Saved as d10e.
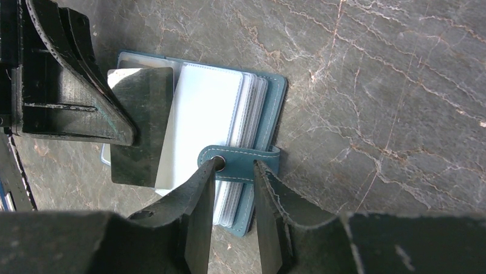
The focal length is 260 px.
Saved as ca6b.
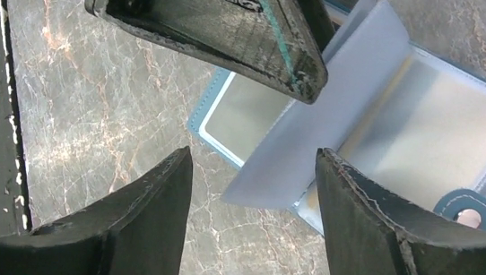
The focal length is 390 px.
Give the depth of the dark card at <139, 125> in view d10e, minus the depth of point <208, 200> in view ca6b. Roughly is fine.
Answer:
-4 centimetres.
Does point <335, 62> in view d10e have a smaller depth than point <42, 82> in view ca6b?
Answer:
Yes.
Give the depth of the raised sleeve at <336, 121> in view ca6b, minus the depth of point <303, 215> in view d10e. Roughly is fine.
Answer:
9 centimetres.
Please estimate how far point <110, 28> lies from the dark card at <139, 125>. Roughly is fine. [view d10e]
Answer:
12 centimetres.
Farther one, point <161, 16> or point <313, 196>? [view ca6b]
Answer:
Point <313, 196>.
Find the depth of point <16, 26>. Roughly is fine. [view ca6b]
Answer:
32 centimetres.
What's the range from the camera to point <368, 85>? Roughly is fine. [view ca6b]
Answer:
16 centimetres.
